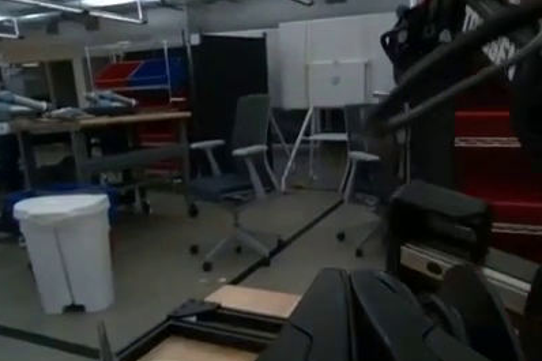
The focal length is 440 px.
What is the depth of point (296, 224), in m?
3.722
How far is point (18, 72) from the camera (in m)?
4.814
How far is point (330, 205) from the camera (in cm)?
429.9
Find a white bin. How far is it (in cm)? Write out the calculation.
Position in the image: (68, 249)
Opposite edges: (61, 196), (67, 307)
Size in the image = √((67 - 61)² + (307 - 196)²) = 111 px
Actual size ≈ 60.8 cm
Depth = focal length · actual size / size in the image = 440 · 60.8 / 111 = 241.0 cm
